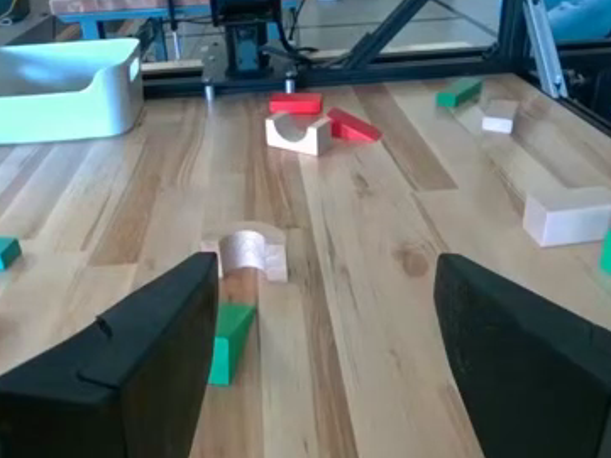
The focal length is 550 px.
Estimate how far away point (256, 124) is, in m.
0.641
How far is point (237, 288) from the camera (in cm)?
37.6
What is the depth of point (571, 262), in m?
0.379
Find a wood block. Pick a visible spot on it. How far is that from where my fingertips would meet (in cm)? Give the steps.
Where the fingertips would meet: at (337, 281), depth ≈ 11.0 cm
Wood block: at (571, 215), depth ≈ 38.8 cm
Forward = object depth - fingertip depth = 38.8 - 11.0 = 27.8 cm
Right of the fingertips ≈ 19.2 cm
Down from the fingertips ≈ 0.2 cm
Distance = sqrt(forward^2 + right^2 + down^2) = sqrt(27.8^2 + 19.2^2 + 0.2^2) = 33.8 cm
